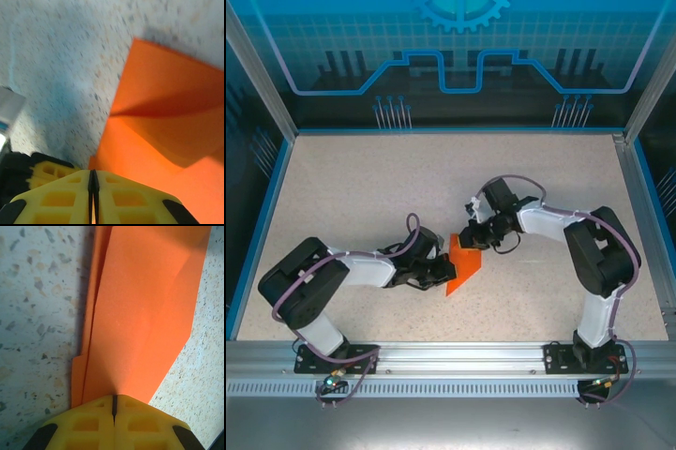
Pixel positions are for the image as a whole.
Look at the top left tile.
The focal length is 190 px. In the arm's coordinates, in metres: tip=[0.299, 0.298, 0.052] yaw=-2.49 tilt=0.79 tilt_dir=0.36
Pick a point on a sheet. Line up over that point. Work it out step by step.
Sheet: at (168, 135)
Going straight down, the gripper lands at: (140, 148)
Error right in the image ≈ 0.017 m
Error up in the image ≈ 0.014 m
Image right, in the arm's axes = (cos(yaw), sin(yaw)) = (cos(-2.49), sin(-2.49)) = (-0.795, -0.606)
Image up, in the arm's axes = (-sin(yaw), cos(yaw)) = (0.606, -0.795)
Move = error right × image right + error up × image up = 0.017 × (-0.795, -0.606) + 0.014 × (0.606, -0.795) = (-0.005, -0.021) m
New position = tip + move = (0.299, 0.298) + (-0.005, -0.021) = (0.294, 0.277) m
Length of the move = √((-0.005)² + (-0.021)²) = 0.022 m
Lined up already (within 0.02 m)? 0.022 ≥ 0.02, so no
